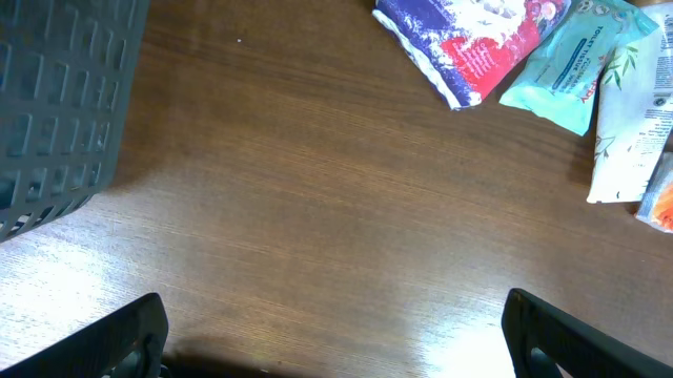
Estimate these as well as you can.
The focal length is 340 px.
> From where this photo was taken, how far away is pixel (636, 79)? A rough figure will do.
13 inches
> Depth of pixel (165, 132) from the viewer? A rough figure will do.
14 inches
> Depth estimate for pixel (658, 134), please. A rough figure will do.
13 inches
> how far between pixel (318, 134) and pixel (658, 134)
A rough figure will do.
13 inches
> Does pixel (94, 155) sit beyond the 7 inches mark from the camera? (Y/N)
Y
> Depth estimate for pixel (543, 63), please. A rough figure will do.
13 inches
> Camera-to-pixel (378, 217) range? A rough figure will do.
14 inches
